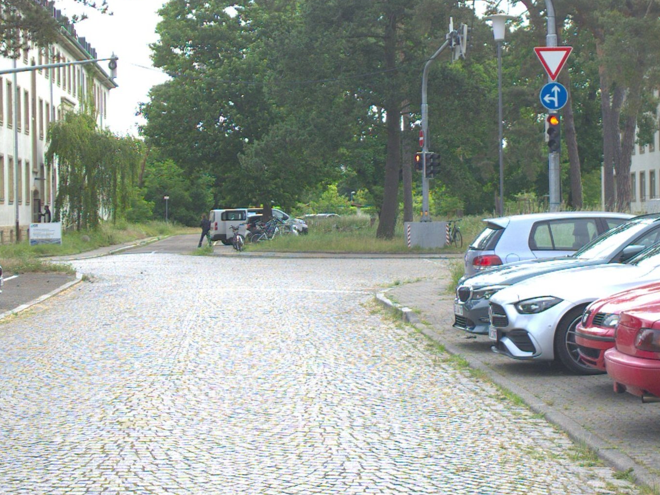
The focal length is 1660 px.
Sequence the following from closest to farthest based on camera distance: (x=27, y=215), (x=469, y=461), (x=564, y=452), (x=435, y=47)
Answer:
1. (x=469, y=461)
2. (x=564, y=452)
3. (x=435, y=47)
4. (x=27, y=215)

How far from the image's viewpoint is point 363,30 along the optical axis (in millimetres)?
60481

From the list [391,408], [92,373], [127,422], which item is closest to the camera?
[127,422]

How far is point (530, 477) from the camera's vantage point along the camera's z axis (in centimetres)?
978

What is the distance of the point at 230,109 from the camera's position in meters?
75.0

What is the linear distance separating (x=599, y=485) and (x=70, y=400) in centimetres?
507

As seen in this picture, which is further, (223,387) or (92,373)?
(92,373)

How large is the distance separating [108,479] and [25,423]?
2.49 m

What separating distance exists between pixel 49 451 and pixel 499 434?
325 centimetres

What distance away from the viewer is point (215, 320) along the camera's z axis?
2332cm

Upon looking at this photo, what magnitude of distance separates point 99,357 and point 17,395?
3.45m

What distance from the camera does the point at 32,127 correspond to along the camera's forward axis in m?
78.1

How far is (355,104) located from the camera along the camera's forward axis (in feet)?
210

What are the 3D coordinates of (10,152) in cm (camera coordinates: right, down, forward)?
(-1389, -409, 7205)

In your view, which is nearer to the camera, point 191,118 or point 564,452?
point 564,452

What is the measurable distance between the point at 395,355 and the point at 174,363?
8.95 ft

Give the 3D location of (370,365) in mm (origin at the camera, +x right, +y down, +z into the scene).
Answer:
(409, 1172, 16664)

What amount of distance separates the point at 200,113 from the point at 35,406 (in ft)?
213

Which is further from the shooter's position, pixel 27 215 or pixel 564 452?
pixel 27 215

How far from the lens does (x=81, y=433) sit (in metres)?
11.4

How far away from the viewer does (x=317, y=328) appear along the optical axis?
71.6ft

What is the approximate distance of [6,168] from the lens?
70.5 m

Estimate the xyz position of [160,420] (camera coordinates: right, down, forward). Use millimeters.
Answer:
(-1220, 1244, 12010)
